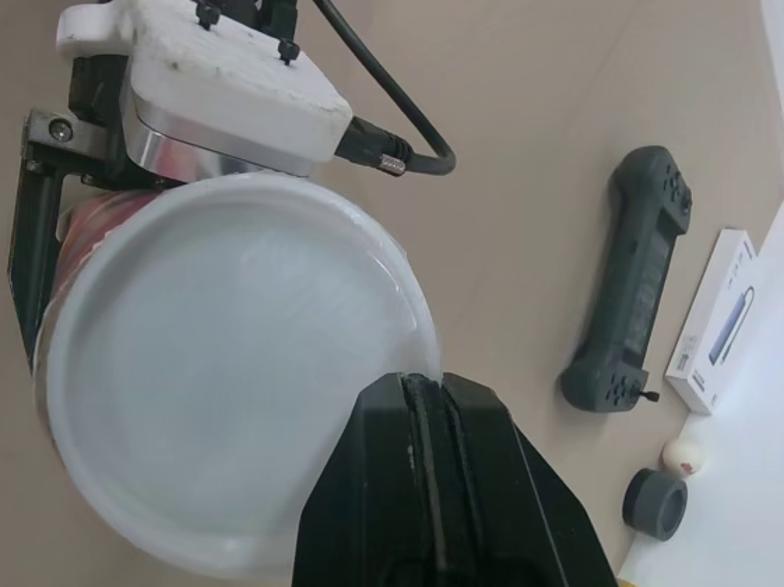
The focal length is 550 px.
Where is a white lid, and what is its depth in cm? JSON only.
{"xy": [222, 334], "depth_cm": 9.7}
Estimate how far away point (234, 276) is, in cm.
9.5
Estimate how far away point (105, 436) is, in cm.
9.1
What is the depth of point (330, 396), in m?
0.103
